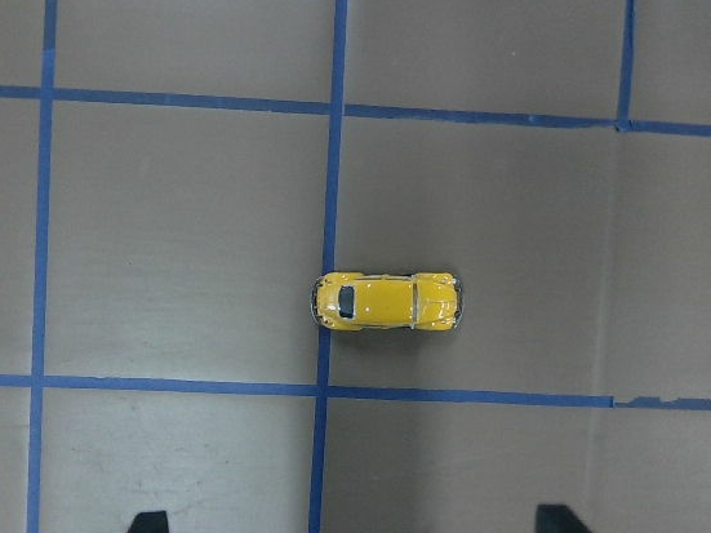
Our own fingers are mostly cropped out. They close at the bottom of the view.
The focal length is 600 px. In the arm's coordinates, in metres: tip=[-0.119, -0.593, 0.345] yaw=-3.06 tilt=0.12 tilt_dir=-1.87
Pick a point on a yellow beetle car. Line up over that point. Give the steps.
Yellow beetle car: pixel (351, 300)
Spot straight below the gripper: (301, 374)
Gap right in the picture ≈ 0.040 m
Gap up in the picture ≈ 0.063 m
Picture right, in the arm's axes = (cos(yaw), sin(yaw)) = (cos(-3.06), sin(-3.06)) = (-0.997, -0.082)
Picture up, in the arm's axes = (-sin(yaw), cos(yaw)) = (0.082, -0.997)
Move = gap right × picture right + gap up × picture up = 0.040 × (-0.997, -0.082) + 0.063 × (0.082, -0.997) = (-0.035, -0.066) m
Target = tip + move = (-0.119, -0.593) + (-0.035, -0.066) = (-0.154, -0.659) m
Distance to move = √((-0.035)² + (-0.066)²) = 0.075 m
Already lined up (within 0.02 m)? 0.075 ≥ 0.02, so no
